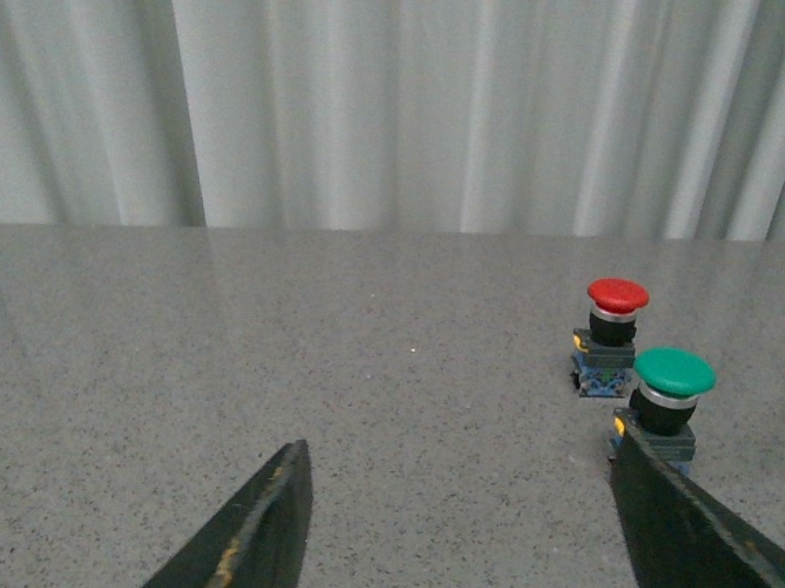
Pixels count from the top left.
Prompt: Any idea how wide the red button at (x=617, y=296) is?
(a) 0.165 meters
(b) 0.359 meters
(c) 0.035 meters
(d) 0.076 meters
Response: (c)

